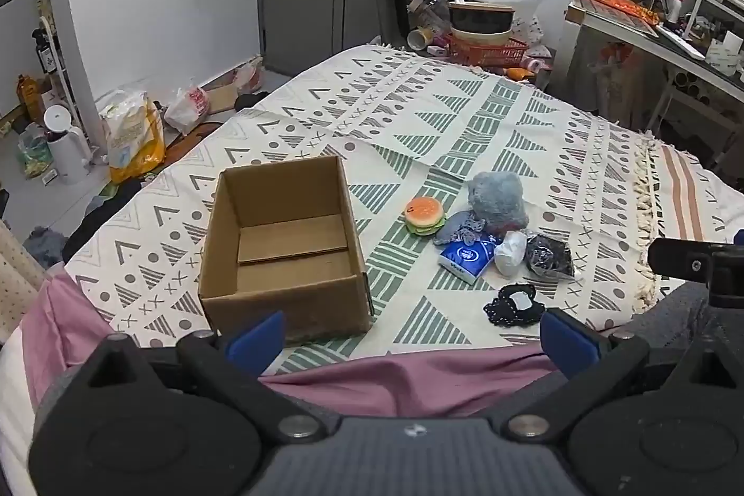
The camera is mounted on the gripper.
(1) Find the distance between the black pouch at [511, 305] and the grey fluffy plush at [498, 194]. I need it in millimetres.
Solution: Around 129 millimetres.
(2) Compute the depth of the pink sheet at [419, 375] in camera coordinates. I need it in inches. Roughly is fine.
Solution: Around 14 inches.
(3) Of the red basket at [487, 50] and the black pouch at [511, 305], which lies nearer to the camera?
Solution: The black pouch.
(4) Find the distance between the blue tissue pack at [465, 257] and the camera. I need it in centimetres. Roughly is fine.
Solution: Around 45 centimetres.
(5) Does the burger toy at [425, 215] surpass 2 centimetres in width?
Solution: Yes.
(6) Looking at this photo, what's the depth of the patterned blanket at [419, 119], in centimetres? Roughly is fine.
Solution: Around 70 centimetres.
